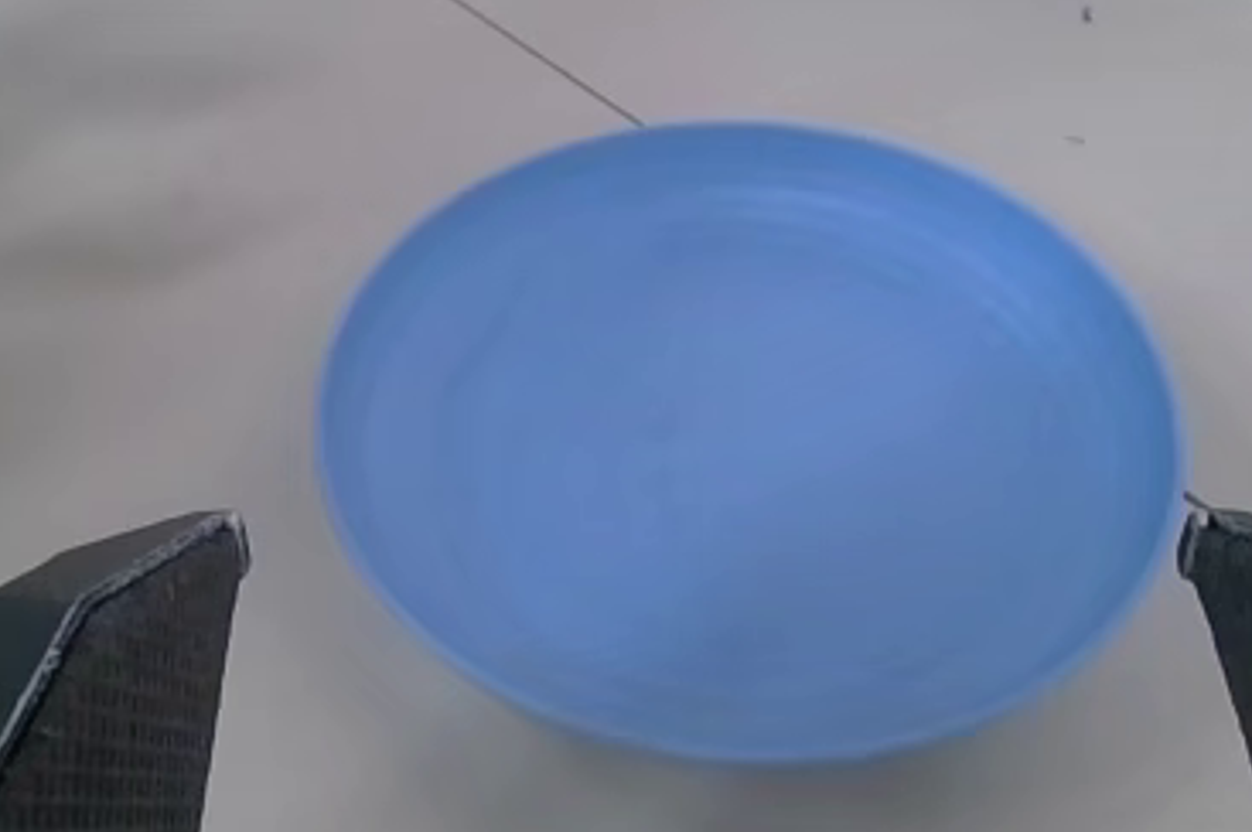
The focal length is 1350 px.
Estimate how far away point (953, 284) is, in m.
0.348
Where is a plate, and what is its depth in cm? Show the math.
Location: (738, 438)
Edges: (322, 443), (1178, 443)
Size in the image = 1178 - 322 = 856 px
Physical size ≈ 19.3 cm
Depth = focal length · physical size / size in the image = 1350 · 19.3 / 856 = 30.4 cm
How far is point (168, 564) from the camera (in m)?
0.089
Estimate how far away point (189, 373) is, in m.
0.353
